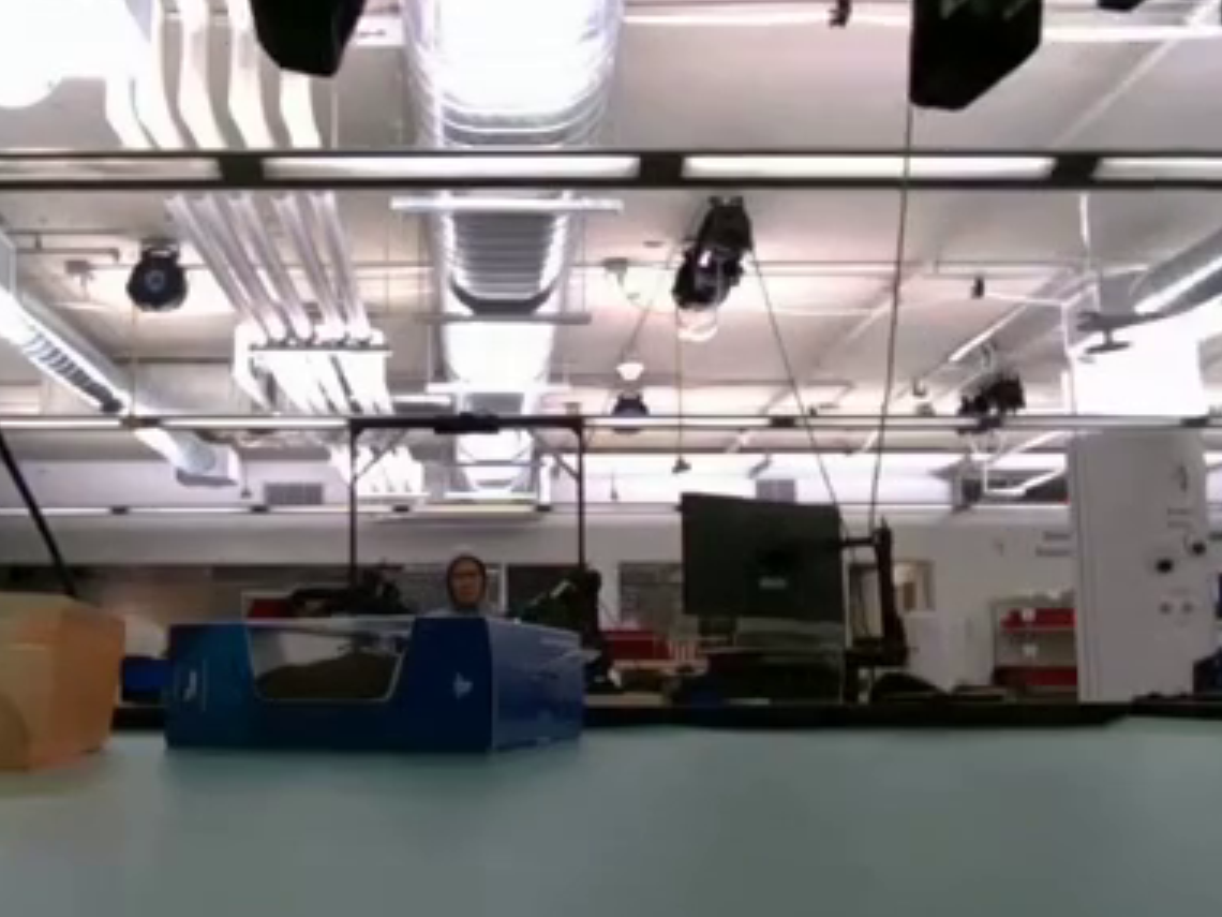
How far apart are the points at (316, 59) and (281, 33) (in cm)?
1.3
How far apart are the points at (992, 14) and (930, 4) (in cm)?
3.6
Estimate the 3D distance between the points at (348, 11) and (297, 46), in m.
0.021
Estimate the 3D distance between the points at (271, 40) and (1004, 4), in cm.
24.0
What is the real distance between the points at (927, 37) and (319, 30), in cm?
21.2
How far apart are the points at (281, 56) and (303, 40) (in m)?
0.014
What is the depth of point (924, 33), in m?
0.367
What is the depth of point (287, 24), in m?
0.312
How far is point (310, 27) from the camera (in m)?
0.313
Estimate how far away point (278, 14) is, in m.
0.312
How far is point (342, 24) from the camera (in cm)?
31.2
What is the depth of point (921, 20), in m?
0.367
